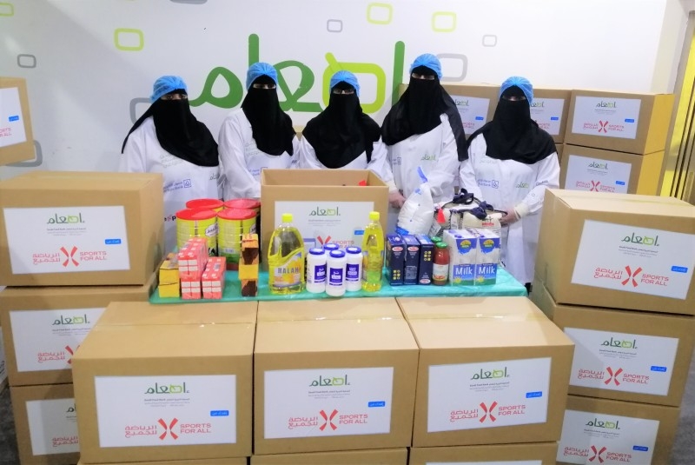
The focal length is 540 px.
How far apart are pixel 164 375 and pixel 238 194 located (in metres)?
1.40

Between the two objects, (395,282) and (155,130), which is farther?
(155,130)

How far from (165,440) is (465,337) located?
0.89 m

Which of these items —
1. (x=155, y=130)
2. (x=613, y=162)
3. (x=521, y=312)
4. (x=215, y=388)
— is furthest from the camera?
(x=613, y=162)

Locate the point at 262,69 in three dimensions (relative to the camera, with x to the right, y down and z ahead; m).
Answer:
(-0.42, -0.81, 2.69)

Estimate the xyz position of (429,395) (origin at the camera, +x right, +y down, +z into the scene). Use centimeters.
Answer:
(23, 46, 154)

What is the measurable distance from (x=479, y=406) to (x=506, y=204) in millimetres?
1587

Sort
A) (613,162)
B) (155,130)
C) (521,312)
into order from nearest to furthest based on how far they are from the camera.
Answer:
1. (521,312)
2. (155,130)
3. (613,162)

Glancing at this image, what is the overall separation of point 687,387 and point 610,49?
215 cm

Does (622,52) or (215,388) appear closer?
(215,388)

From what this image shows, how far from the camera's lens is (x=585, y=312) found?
1826mm

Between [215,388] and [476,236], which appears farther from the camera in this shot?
[476,236]

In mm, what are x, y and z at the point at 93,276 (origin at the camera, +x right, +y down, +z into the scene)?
(-837, 146, 1771)

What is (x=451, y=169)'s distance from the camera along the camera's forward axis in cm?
293

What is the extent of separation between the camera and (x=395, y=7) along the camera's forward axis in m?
3.35

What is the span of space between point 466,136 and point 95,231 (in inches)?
86.8

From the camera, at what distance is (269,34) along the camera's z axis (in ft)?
10.7

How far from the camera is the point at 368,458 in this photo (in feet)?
5.11

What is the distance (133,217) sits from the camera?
5.69 ft

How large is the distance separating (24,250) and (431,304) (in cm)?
132

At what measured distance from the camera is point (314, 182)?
2135 millimetres

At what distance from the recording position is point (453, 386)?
1544 mm

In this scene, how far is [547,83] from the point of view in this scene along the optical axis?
3.65 metres
